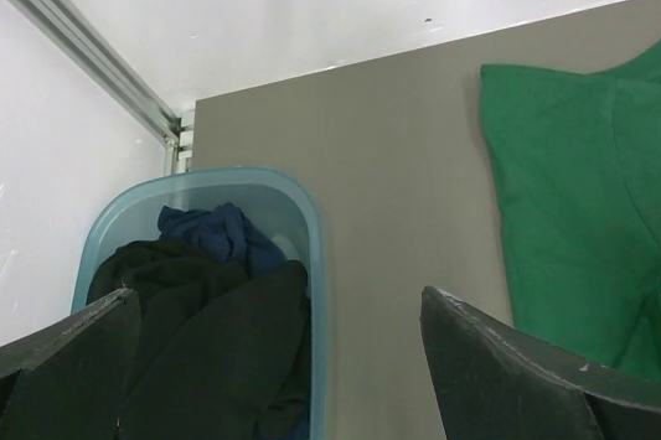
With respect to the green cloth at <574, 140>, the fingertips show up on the left side of the frame.
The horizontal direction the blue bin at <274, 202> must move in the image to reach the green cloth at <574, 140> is right.
